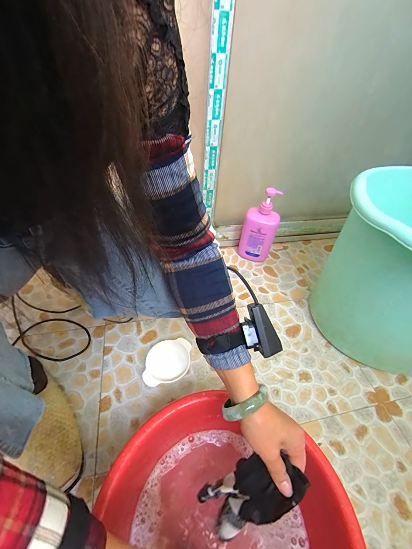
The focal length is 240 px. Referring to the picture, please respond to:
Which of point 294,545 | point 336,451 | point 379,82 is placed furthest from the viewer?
point 379,82

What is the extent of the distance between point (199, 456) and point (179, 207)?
43.9 cm

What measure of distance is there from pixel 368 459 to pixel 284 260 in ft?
1.849

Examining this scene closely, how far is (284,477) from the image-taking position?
299 mm

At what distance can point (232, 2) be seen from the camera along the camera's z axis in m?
0.449

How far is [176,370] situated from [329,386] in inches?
14.02

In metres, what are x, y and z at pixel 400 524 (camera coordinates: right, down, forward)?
(0.327, 0.421, 0.409)

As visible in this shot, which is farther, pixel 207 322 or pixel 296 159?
pixel 296 159

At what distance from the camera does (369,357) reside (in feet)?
1.872

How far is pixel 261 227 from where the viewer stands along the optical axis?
0.725 metres

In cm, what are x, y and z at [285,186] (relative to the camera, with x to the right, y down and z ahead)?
(24.9, -27.5, 75.8)

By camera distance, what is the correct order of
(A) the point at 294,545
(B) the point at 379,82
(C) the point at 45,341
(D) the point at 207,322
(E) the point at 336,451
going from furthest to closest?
(B) the point at 379,82, (C) the point at 45,341, (E) the point at 336,451, (A) the point at 294,545, (D) the point at 207,322

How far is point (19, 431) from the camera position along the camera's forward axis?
0.338 m

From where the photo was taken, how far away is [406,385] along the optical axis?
0.580 meters

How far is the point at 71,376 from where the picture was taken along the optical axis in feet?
1.738

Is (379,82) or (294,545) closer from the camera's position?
(294,545)

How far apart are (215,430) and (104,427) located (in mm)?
214

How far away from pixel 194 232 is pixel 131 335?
408mm

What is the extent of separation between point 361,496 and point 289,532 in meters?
0.160

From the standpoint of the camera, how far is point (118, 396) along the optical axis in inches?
20.15

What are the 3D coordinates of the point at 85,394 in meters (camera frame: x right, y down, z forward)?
(-0.252, 0.251, 0.508)

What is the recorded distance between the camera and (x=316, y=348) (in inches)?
24.70

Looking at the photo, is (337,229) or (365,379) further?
(337,229)
